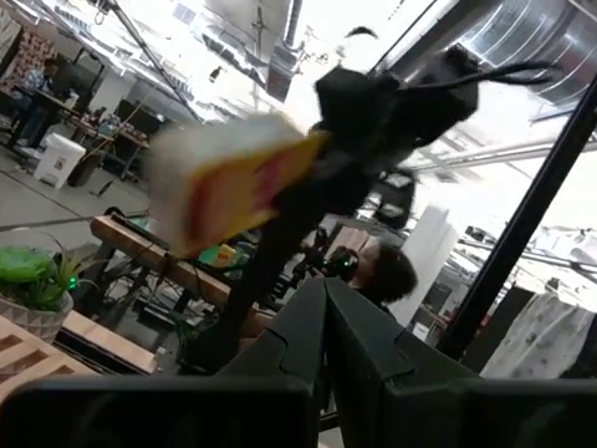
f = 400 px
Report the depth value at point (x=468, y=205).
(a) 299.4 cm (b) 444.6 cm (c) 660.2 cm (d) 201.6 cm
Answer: (b)
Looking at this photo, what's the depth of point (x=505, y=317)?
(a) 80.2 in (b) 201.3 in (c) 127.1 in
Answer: (c)
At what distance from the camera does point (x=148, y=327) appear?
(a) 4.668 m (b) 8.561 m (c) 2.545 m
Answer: (c)
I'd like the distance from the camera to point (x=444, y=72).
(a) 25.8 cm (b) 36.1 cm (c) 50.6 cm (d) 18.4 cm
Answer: (b)
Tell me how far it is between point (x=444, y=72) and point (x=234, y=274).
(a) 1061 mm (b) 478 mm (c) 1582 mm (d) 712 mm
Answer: (c)
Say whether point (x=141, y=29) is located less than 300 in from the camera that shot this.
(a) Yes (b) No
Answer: (a)
